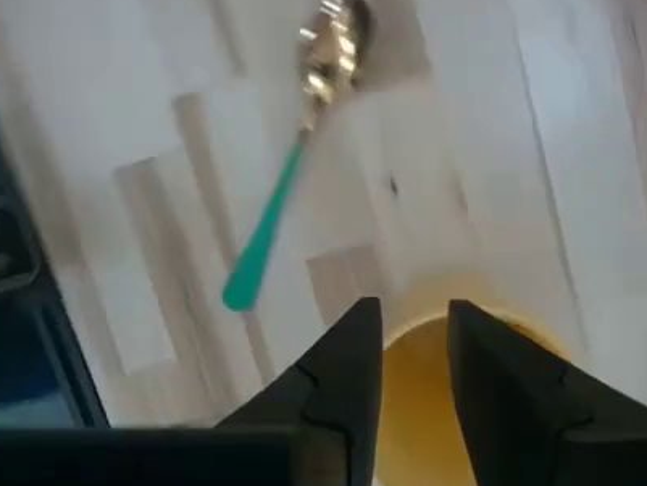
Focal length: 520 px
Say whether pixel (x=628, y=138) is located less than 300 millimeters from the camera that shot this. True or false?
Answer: True
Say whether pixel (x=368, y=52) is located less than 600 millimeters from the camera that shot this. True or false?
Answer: True
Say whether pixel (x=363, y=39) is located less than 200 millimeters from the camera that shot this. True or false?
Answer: False
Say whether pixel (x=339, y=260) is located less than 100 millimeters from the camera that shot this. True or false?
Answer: False
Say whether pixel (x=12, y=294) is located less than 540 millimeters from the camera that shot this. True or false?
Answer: True
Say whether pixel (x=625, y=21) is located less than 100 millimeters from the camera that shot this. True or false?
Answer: False
